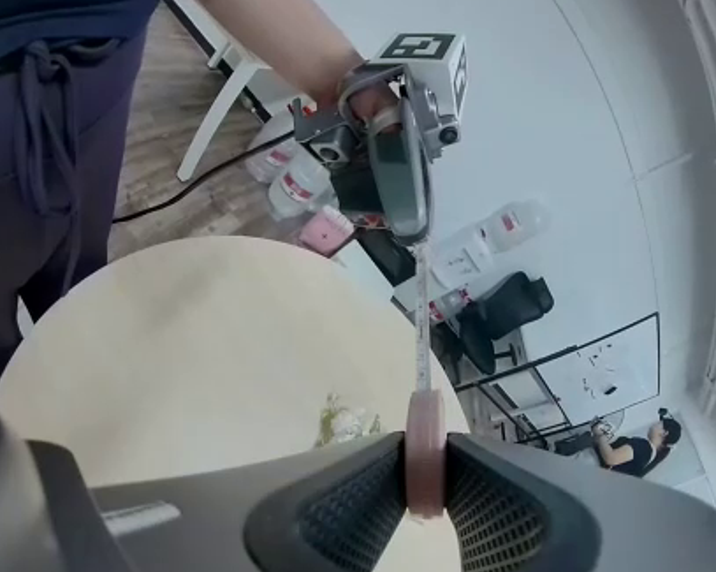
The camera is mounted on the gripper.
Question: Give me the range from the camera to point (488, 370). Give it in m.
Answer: 1.87 meters

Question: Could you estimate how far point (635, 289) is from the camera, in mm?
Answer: 1580 millimeters

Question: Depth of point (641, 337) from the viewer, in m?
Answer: 1.04 meters

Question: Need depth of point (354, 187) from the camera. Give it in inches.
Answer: 10 inches

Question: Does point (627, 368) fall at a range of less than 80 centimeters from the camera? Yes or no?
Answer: no

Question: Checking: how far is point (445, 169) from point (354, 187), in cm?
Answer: 175 centimeters

